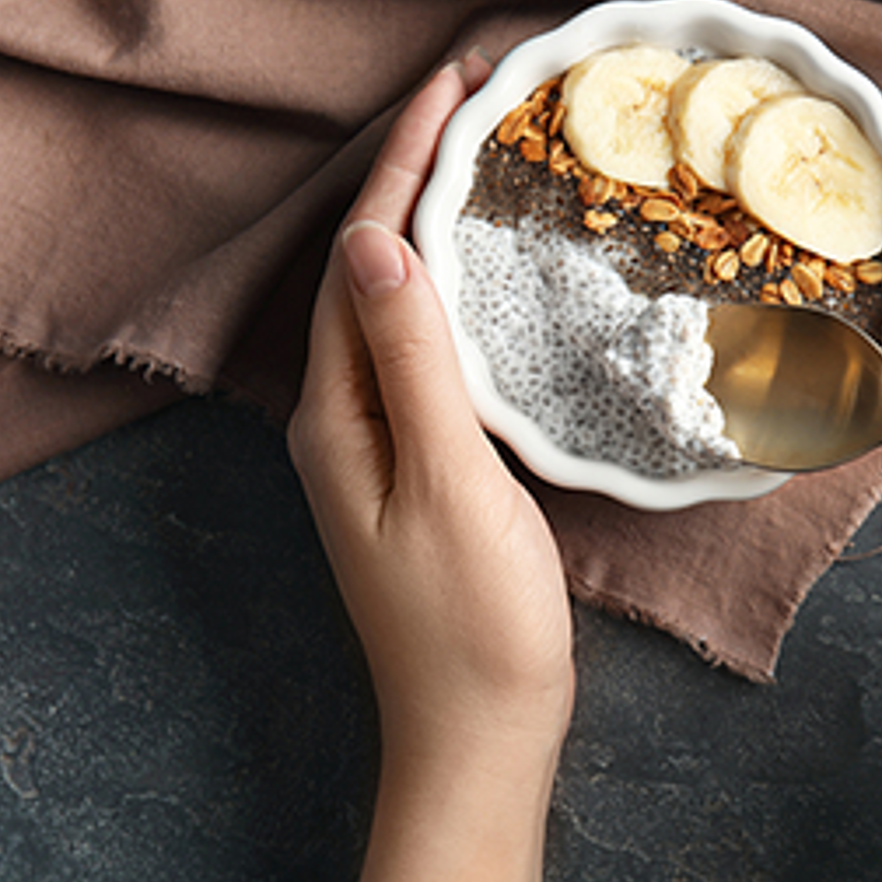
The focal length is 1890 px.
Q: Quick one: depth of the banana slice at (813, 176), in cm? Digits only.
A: 42.8
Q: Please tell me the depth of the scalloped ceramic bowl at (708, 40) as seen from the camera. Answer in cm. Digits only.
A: 44.2
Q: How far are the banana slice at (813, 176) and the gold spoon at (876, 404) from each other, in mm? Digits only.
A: 53
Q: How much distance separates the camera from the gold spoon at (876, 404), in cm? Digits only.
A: 42.0
